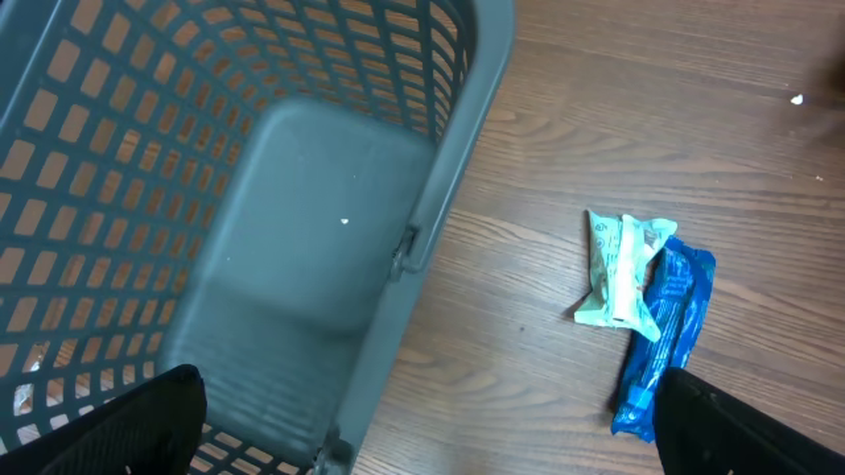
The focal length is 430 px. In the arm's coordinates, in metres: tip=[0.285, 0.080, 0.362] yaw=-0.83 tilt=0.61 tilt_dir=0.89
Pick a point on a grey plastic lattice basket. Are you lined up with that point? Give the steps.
Grey plastic lattice basket: pixel (462, 147)
Going straight down, the gripper lands at: (457, 319)
Error right in the picture ≈ 0.008 m
Error up in the picture ≈ 0.089 m
Picture right, in the arm's axes = (cos(yaw), sin(yaw)) = (cos(-0.83), sin(-0.83)) = (0.675, -0.738)
Picture up, in the arm's axes = (-sin(yaw), cos(yaw)) = (0.738, 0.675)
Move = error right × picture right + error up × picture up = 0.008 × (0.675, -0.738) + 0.089 × (0.738, 0.675) = (0.071, 0.054) m
Target = tip + move = (0.285, 0.080) + (0.071, 0.054) = (0.356, 0.134) m
Distance to move = √(0.071² + 0.054²) = 0.089 m
Lined up (within 0.02 m)? 0.089 ≥ 0.02, so no
